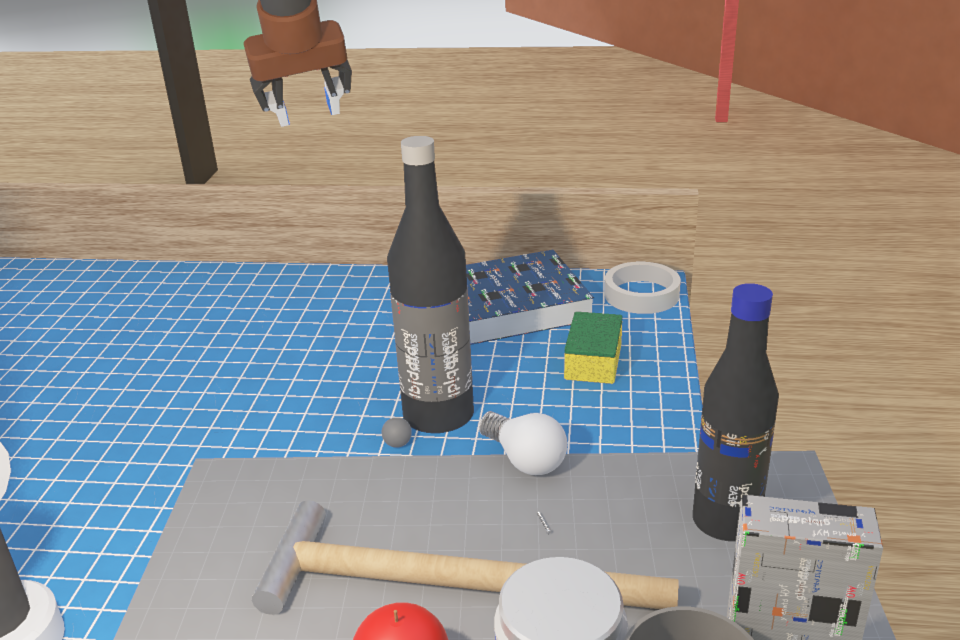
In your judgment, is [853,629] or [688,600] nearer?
[853,629]

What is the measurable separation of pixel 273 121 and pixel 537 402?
3.450 m

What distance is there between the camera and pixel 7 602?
2.383 feet

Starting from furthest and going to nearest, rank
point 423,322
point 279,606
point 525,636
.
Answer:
point 423,322 → point 279,606 → point 525,636

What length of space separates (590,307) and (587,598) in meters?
0.575

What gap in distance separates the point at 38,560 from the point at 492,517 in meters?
0.406

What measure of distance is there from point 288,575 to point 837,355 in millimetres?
1946

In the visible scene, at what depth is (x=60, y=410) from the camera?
1.052m

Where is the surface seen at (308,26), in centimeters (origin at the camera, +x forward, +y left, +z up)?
(95.1, 17.0, 29.1)

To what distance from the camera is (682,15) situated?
454.6 cm

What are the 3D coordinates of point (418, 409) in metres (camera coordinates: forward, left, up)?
(0.978, 0.063, -0.091)

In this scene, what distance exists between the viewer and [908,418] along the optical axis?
2.186 meters

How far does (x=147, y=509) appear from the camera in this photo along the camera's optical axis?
905 millimetres

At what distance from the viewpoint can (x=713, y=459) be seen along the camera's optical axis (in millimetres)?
803

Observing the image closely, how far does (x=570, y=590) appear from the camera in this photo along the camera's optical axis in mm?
632

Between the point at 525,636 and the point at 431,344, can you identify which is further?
the point at 431,344

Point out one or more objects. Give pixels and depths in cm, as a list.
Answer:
- hammer [409, 568]: 79.5 cm

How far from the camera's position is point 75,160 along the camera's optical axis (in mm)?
3878
